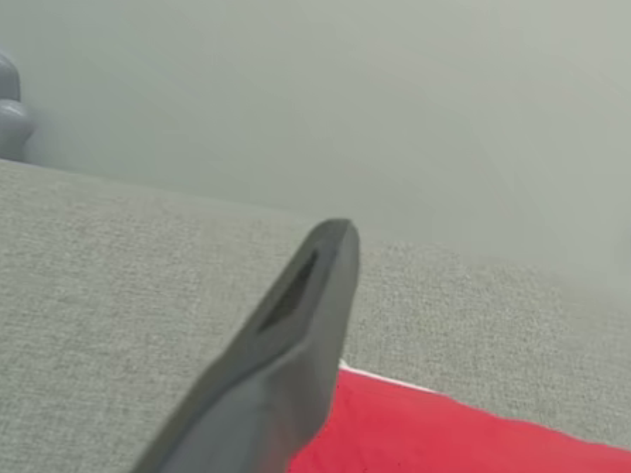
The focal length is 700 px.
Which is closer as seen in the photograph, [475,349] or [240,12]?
[475,349]

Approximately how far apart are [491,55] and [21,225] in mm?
352

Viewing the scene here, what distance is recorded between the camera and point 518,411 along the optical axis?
28.0 cm

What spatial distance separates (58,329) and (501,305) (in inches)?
7.24

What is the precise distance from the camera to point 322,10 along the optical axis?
0.51 metres

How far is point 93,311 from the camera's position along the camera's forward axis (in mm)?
275

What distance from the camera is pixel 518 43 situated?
503 mm

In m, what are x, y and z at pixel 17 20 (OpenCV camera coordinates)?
(-0.215, -0.159, 0.549)

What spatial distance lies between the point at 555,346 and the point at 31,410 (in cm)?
20.9

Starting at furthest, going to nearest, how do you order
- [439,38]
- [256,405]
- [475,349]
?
[439,38], [475,349], [256,405]

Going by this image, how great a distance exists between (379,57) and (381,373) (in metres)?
0.31

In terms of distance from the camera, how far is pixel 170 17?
52.4 cm

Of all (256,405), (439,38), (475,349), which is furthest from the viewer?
(439,38)

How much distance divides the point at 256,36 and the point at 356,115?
9.8cm

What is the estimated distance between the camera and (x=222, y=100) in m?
0.57

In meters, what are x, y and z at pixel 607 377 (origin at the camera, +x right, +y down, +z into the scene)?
(0.133, 0.066, 0.305)

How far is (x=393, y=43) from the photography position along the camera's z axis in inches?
20.29

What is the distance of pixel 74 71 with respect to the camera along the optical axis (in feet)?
1.87

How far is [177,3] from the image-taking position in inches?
20.29

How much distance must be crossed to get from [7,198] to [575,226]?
1.534ft

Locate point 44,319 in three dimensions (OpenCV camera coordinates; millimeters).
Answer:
(-92, 28, 269)

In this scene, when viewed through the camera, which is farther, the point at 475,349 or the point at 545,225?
the point at 545,225

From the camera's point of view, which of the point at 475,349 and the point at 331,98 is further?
the point at 331,98
